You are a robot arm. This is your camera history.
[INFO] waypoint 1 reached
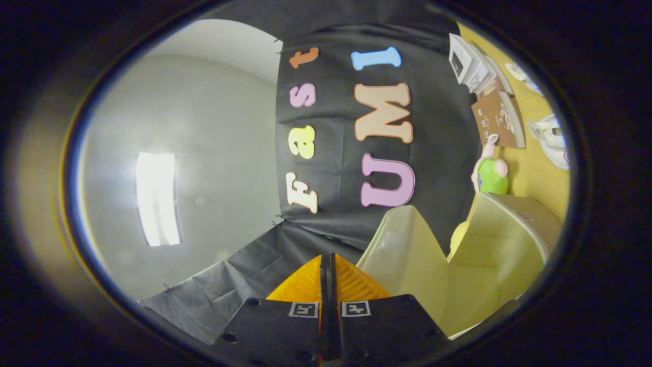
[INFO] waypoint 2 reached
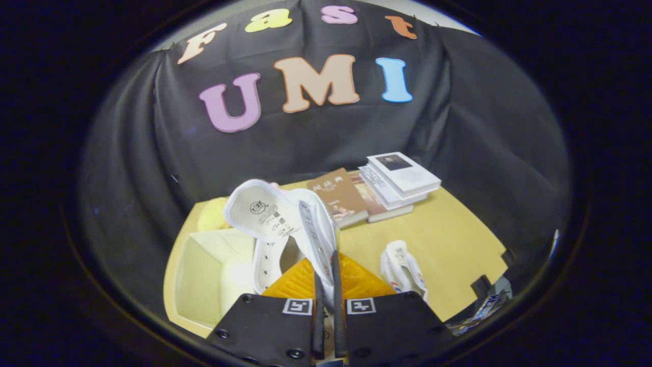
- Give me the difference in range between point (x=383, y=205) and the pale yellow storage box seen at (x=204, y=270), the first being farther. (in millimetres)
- 199 millimeters
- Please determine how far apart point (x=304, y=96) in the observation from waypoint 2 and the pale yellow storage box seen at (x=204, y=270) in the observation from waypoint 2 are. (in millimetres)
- 760 millimeters
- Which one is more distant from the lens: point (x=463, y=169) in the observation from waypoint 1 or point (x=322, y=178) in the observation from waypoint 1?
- point (x=322, y=178) in the observation from waypoint 1
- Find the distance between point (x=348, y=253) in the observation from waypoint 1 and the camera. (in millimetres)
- 887 millimeters
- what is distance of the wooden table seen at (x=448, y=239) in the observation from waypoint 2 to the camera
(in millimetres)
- 372 millimeters
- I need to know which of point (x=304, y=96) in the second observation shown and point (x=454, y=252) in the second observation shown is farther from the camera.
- point (x=304, y=96) in the second observation shown
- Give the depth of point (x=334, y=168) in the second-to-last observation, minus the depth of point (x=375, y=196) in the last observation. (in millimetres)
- 372 millimeters
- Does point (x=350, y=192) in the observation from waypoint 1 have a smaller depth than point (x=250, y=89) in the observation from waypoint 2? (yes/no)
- no
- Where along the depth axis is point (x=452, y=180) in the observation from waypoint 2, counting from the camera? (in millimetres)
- 768 millimeters
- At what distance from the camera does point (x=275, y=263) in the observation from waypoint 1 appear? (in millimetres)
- 886 millimeters
